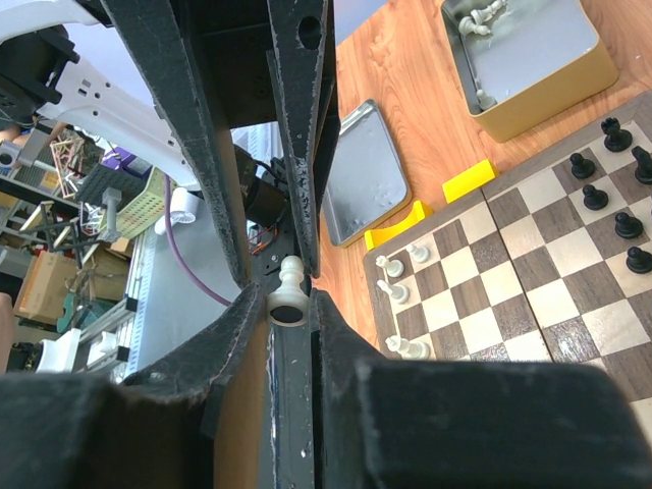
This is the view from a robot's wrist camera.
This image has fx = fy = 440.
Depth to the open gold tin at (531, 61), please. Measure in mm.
450 millimeters
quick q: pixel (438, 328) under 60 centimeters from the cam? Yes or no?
yes
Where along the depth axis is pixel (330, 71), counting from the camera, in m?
0.169 meters
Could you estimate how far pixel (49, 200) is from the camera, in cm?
414.4 centimeters
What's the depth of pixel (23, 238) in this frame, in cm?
434.2 centimeters
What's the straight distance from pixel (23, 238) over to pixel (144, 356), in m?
4.486 meters
